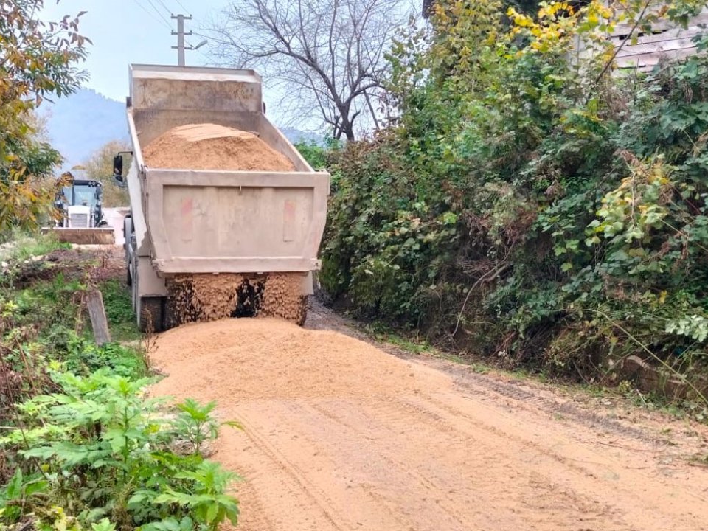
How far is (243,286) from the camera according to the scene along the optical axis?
9.64 meters

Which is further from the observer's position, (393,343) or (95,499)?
(393,343)

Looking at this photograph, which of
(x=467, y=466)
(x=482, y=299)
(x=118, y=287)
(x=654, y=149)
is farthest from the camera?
(x=118, y=287)

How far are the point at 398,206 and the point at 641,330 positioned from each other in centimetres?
509

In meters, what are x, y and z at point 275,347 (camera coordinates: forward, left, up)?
(7.69, 0.73, -0.76)

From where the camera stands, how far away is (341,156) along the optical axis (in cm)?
1416

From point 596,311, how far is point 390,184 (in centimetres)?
496

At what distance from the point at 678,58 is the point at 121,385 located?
21.7 ft

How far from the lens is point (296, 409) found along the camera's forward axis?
20.5 ft

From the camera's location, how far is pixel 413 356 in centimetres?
949

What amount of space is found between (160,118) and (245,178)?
3170 mm

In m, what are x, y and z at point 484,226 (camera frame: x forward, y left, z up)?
(9.48, -1.51, 0.46)

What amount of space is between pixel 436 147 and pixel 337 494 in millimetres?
7284

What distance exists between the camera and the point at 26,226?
8526 millimetres

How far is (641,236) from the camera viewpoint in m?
7.06

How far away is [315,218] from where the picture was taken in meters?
9.61

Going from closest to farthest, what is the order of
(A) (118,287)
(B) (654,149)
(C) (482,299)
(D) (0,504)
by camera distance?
(D) (0,504) → (B) (654,149) → (C) (482,299) → (A) (118,287)

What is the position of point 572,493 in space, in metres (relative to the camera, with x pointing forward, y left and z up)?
(4.47, -1.20, -1.25)

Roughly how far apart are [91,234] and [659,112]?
17.9 meters

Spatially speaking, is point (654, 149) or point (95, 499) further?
point (654, 149)

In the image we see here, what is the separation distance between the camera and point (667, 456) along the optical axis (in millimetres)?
5169

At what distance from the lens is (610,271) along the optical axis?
7.56m

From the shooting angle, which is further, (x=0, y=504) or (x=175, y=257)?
(x=175, y=257)
